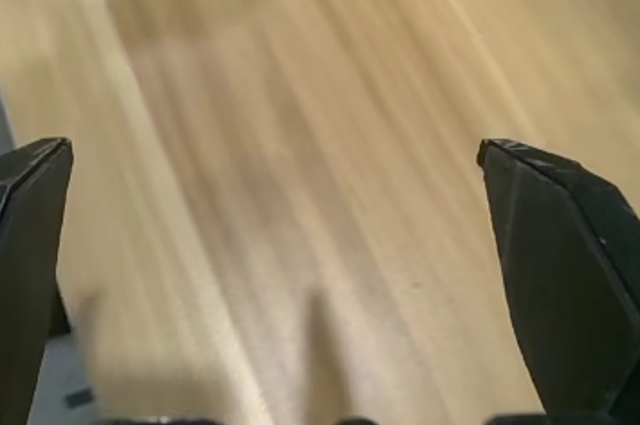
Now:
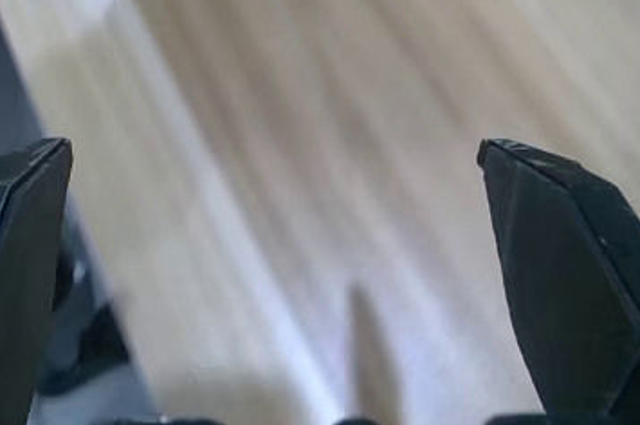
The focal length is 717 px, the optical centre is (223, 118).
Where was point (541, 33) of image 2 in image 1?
[467, 47]
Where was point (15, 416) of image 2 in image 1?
on the gripper
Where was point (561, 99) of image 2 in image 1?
[478, 110]
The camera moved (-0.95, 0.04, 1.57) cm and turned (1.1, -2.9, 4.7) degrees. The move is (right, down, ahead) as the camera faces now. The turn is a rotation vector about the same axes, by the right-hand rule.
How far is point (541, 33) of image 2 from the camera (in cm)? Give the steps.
In image 1: (467, 47)
Lens distortion: small
Without the rotation = (467, 47) rotated by (-1.1, 2.9, -4.7) degrees = (501, 38)
Parallax in x = 501 - 541 = -40 px
Pixels from centre = 501 - 223 = 278 px
Depth = (focal length * move right - pixels from centre * move ahead) / parallax = (717 * (-0.95) - 278 * 1.57) / (-40) = (-681.15 - 436.46) / (-40) = -1117.61 / (-40) = 27.9 cm
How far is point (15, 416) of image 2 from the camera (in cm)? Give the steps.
In image 1: it moves with the camera, so can't triangulate
Estimated depth ≈ 9.5 cm
